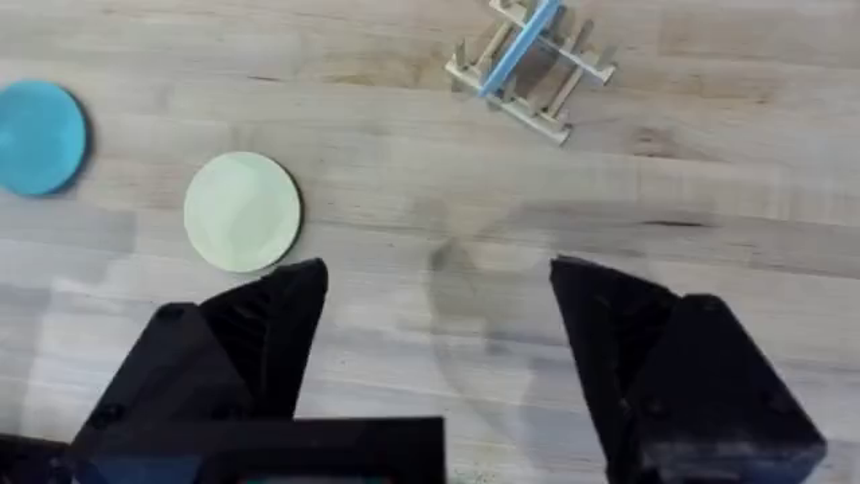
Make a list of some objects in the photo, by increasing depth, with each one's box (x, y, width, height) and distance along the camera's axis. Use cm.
- pale green plate: [184, 152, 118, 121]; 47.6 cm
- blue plate: [0, 81, 86, 114]; 49.1 cm

